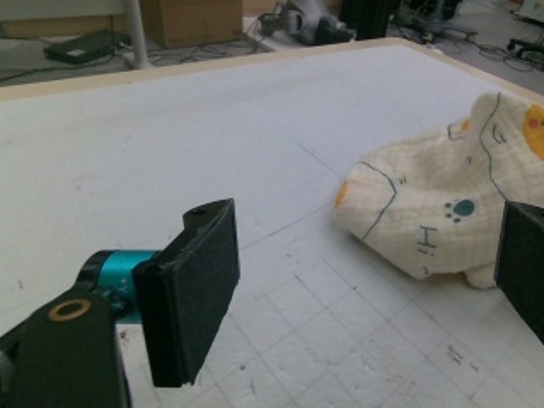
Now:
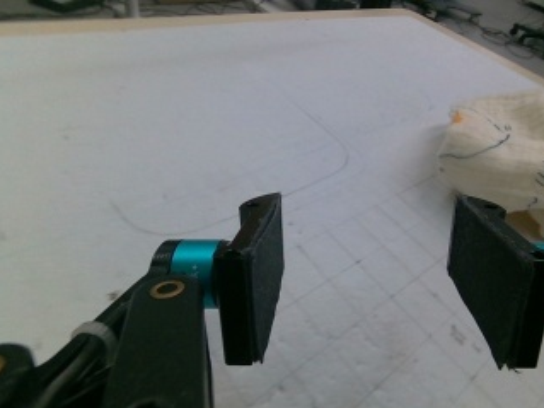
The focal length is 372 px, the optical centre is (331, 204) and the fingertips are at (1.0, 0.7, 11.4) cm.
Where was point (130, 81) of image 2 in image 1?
[136, 129]
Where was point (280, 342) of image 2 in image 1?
[280, 370]
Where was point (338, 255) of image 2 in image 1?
[335, 283]
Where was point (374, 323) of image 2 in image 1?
[371, 347]
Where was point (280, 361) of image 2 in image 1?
[281, 389]
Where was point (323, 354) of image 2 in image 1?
[322, 380]
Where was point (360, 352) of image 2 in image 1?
[358, 377]
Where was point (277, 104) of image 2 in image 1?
[274, 141]
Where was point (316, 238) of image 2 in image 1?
[313, 267]
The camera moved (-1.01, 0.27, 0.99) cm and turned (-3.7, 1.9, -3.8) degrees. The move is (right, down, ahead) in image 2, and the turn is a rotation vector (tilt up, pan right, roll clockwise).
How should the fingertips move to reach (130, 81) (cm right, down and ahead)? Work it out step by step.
In image 1: (136, 129)
Lens distortion: small
Without the rotation = (136, 129) rotated by (3.7, -1.9, 3.8) degrees = (123, 88)
Parallax in x = 123 - 130 = -7 px, too small to triangulate
Estimated depth ≈ 25.8 cm
Right of the camera ≈ -14.1 cm
Down from the camera ≈ -8.7 cm
Offset = (right, down, depth) - fingertips = (-14.1, -8.7, 25.8) - (1.0, 0.7, 11.4) = (-15.1, -9.4, 14.4) cm
Between the fingers? no
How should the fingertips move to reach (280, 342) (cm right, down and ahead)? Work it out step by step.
In image 1: (280, 370)
Lens distortion: small
Without the rotation = (280, 370) rotated by (3.7, -1.9, 3.8) degrees = (259, 339)
Parallax in x = 259 - 280 = -21 px
Pixels from centre = 259 - 331 = -72 px
Depth = (focal length · move right - pixels from centre · move ahead) / parallax = (372 · (-1.01) - (-72) · 0.99) / (-21) = (-375.72 - (-71.28)) / (-21) = -304.44 / (-21) = 14.5 cm
Right of the camera = (x - centre x) · depth / focal length = (280 - 331) · 14.5 / 372 = -2.0 cm
Down from the camera = (y - centre y) · depth / focal length = (342 - 204) · 14.5 / 372 = 5.4 cm
Offset = (right, down, depth) - fingertips = (-2.0, 5.4, 14.5) - (1.0, 0.7, 11.4) = (-3.0, 4.7, 3.1) cm
Between the fingers? no
